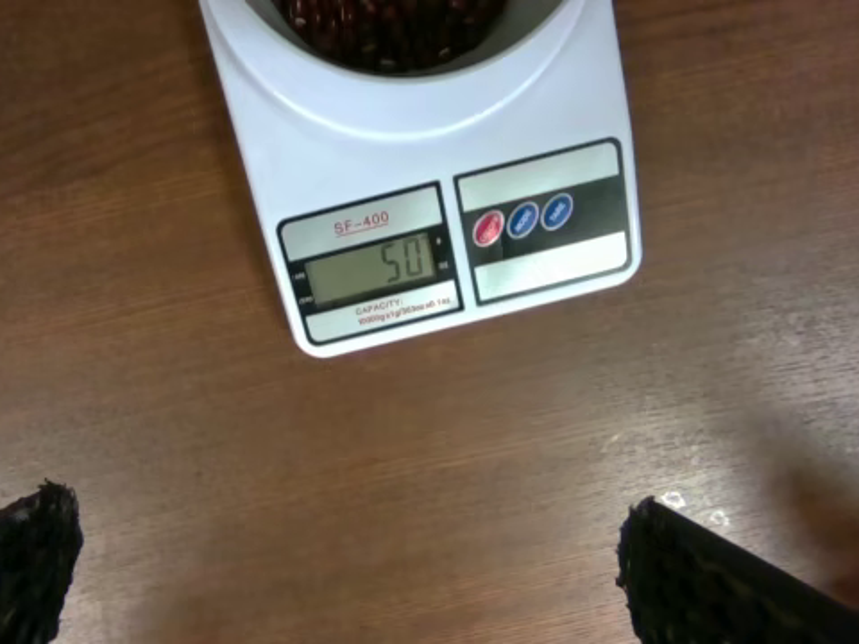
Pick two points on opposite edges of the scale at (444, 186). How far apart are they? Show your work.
Physical size ≈ 15.3 cm
Edge pixels: (249, 182), (625, 92)
Size in pixels = √((625 - 249)² + (182 - 92)²) = 387 px
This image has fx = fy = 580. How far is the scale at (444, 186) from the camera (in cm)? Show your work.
Depth = focal length × physical size / size in pixels = 580 × 15.3 / 387 = 22.9 cm
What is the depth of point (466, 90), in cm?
21.5
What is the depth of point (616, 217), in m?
0.240
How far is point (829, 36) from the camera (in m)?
0.246
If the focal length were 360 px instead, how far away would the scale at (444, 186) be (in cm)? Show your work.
Depth = focal length × physical size / size in pixels = 360 × 15.3 / 387 = 14.2 cm
